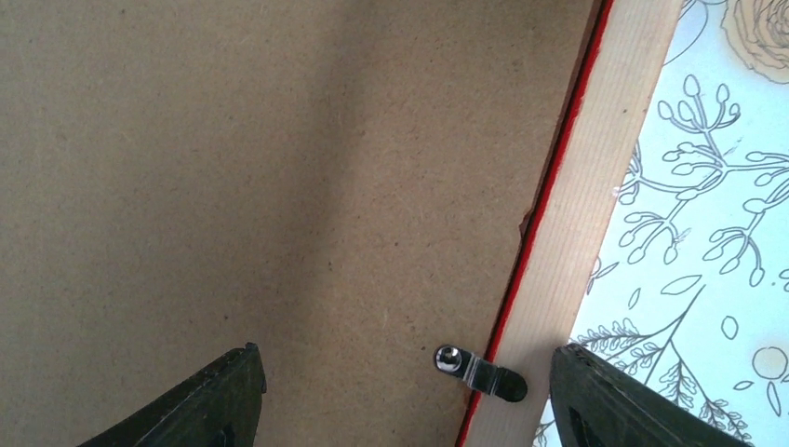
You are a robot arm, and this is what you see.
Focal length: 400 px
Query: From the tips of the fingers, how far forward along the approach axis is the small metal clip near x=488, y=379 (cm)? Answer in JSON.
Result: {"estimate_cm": 1.2}
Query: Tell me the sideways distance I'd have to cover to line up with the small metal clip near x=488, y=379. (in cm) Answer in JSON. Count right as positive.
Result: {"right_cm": 2.4}
